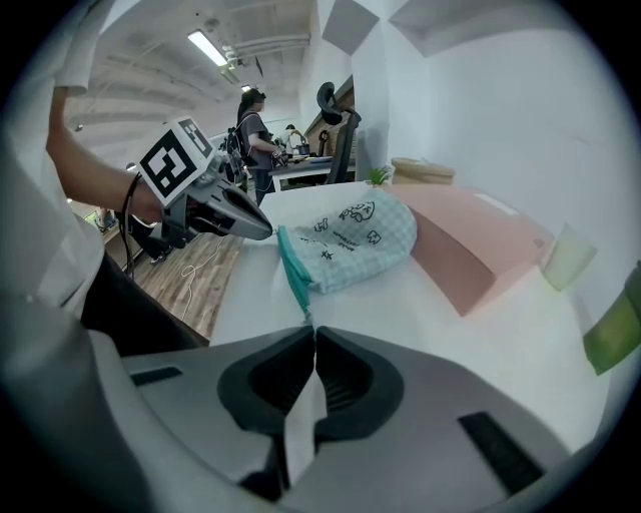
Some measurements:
[request] I want to know how far the spot at <363, 174> is from the camera. In m, please.
[reply] It's roughly 0.824 m from the lens.
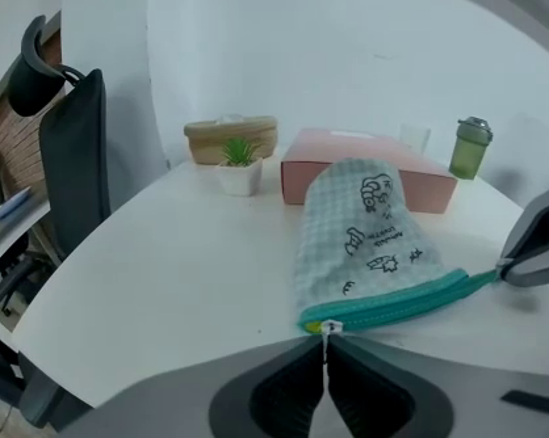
[request] I want to know how far the spot at <343, 185> is from the camera. In m, please.
[reply] It's roughly 0.181 m from the lens.
